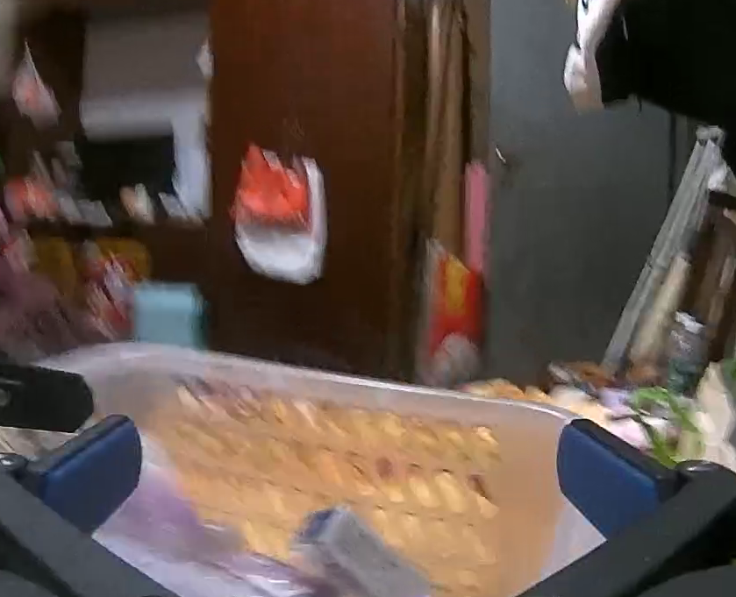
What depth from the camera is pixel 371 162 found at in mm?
2378

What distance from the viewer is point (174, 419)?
0.366m

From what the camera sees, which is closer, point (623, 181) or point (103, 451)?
point (103, 451)

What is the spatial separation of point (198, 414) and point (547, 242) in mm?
2376

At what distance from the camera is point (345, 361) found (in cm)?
252.5

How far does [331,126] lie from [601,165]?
1.083m

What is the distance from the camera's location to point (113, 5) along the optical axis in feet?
8.834

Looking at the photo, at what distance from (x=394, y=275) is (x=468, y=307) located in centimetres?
34.8

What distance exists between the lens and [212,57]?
2464mm

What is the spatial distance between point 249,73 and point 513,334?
1497 mm

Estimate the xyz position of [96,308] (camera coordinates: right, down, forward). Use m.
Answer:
(-1.132, 0.048, 2.580)

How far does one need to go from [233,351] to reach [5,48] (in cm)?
192.3

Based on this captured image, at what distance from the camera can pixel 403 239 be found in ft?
8.177

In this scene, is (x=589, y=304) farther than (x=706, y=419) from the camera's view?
Yes

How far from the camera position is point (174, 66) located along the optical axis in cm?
295.5

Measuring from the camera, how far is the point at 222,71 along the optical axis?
2466 millimetres

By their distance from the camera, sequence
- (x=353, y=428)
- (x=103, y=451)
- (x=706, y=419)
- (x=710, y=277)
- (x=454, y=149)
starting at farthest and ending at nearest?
(x=454, y=149) > (x=710, y=277) > (x=706, y=419) > (x=353, y=428) > (x=103, y=451)

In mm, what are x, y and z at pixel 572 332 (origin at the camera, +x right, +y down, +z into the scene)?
(835, 144, 2591)

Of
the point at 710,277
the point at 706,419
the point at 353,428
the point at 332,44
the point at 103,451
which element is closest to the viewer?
the point at 103,451

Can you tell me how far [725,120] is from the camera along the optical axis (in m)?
1.044

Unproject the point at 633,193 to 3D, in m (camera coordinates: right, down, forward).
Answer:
(1.072, -0.414, 2.461)

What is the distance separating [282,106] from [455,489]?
90.60 inches

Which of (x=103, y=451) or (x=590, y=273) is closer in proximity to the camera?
(x=103, y=451)
